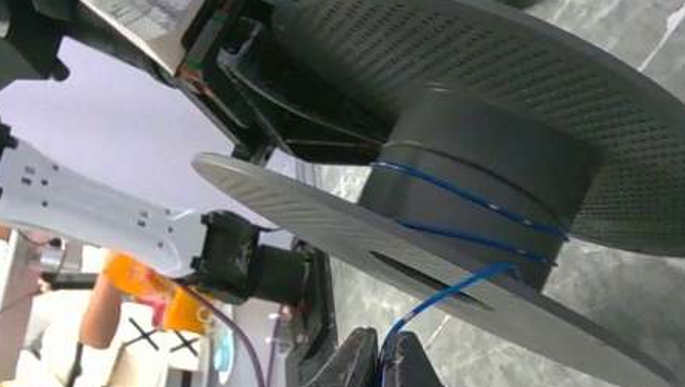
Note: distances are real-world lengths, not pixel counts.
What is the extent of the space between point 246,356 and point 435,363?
542 millimetres

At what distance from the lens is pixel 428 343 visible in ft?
1.611

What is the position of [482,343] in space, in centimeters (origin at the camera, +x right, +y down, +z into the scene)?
(9.2, 9.8, 42.6)

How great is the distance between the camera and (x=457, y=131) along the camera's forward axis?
0.761 ft

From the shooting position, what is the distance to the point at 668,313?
29.2 cm

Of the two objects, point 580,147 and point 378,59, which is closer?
point 580,147

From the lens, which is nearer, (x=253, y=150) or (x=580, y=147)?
(x=580, y=147)

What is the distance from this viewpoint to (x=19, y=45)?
351mm

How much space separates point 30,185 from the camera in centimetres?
59.7

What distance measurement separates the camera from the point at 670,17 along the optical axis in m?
0.352

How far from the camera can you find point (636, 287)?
31.5cm

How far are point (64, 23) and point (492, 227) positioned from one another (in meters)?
0.244

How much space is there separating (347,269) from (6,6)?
0.416m

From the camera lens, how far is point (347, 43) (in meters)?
0.252

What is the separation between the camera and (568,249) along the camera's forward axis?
0.373m

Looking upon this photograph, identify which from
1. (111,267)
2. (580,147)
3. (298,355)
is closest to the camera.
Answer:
(580,147)

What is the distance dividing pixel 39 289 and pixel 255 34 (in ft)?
3.741

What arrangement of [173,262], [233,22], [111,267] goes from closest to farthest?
[233,22], [173,262], [111,267]

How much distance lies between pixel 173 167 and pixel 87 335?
2.878 ft

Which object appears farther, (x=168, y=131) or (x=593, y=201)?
(x=168, y=131)

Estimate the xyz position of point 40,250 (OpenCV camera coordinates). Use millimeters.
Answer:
(-531, 104, 1238)

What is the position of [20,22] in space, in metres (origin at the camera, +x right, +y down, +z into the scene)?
(-0.154, -0.082, 0.348)
